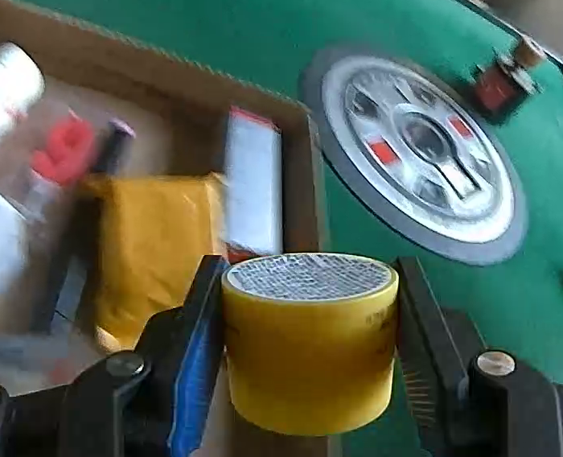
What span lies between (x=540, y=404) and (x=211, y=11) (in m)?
0.361

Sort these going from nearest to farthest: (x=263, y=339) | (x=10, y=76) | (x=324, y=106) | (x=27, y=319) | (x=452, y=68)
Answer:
(x=263, y=339) < (x=27, y=319) < (x=10, y=76) < (x=324, y=106) < (x=452, y=68)

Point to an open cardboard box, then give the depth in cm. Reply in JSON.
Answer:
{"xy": [316, 212], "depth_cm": 23.8}

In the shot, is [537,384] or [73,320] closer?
[537,384]

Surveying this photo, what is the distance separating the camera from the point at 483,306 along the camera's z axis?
0.311 m

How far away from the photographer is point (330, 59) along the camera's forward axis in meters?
0.392

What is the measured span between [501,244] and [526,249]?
0.033 meters

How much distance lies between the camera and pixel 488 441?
0.218 feet

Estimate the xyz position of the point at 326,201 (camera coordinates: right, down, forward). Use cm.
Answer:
(2.8, -1.6, 29.9)

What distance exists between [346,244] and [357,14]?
11.43 inches

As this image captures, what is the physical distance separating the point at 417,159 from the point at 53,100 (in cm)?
26.1

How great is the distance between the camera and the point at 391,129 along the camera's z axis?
14.67 inches

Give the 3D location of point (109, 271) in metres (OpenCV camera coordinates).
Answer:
(-0.067, 0.018, 0.185)

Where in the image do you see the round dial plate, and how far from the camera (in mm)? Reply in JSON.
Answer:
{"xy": [419, 154], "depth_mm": 372}

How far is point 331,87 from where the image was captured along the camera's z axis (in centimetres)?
37.1

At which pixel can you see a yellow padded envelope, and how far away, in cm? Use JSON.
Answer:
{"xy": [152, 241], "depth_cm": 19.2}

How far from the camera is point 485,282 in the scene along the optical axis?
12.79 inches

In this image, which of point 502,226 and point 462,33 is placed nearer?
point 502,226

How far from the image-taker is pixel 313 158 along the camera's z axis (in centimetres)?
25.7

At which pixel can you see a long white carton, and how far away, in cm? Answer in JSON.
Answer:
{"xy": [253, 187], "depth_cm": 23.6}

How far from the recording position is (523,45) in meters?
0.414
